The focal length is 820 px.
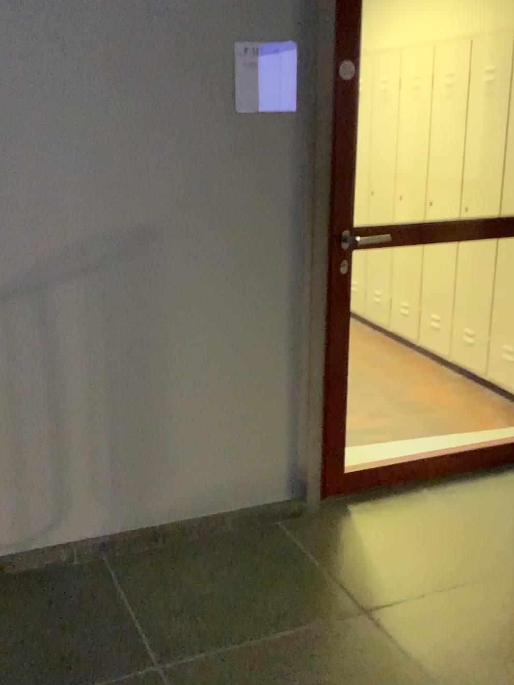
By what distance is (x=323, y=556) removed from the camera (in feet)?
9.48

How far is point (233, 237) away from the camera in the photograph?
2819mm

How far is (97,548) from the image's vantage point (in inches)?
114

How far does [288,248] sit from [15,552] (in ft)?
4.64

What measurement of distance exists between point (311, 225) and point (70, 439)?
3.63 feet

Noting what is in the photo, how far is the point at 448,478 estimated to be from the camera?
11.4 feet

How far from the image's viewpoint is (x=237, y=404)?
2.99 meters

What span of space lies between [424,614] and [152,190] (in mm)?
1591

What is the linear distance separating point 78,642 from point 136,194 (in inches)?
54.6

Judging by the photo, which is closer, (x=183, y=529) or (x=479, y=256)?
(x=183, y=529)

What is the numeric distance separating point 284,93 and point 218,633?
1.74 meters

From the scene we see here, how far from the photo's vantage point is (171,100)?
8.60ft

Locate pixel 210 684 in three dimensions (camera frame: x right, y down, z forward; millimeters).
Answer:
(-127, 937, 2217)

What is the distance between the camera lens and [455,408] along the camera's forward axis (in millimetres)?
4354

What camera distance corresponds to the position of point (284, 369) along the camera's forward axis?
3034mm

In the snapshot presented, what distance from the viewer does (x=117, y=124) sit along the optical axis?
8.43 ft

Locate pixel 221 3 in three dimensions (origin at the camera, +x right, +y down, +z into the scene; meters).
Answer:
(-0.11, -1.05, 2.61)

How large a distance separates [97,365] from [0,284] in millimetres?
415

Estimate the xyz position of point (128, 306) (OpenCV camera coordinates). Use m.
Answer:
(-0.42, -0.12, 2.73)
